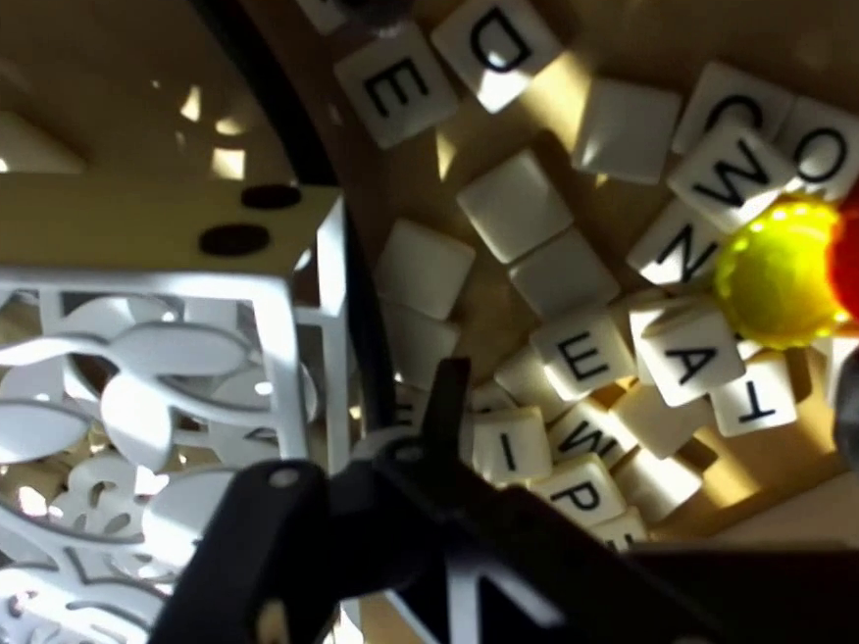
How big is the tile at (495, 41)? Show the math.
True span ~ 1.9 cm
Edge pixels: (464, 2), (529, 82)
Apparent span = sqrt((529 - 464)**2 + (82 - 2)**2) = 103 px
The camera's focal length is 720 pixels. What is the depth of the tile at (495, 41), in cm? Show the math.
Distance = focal length * true span / apparent span = 720 * 1.9 / 103 = 13.3 cm
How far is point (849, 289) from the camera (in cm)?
14.7
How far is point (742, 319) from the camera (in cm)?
15.3
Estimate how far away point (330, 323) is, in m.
0.14
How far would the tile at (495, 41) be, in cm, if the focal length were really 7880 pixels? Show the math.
Distance = focal length * true span / apparent span = 7880 * 1.9 / 103 = 145.4 cm
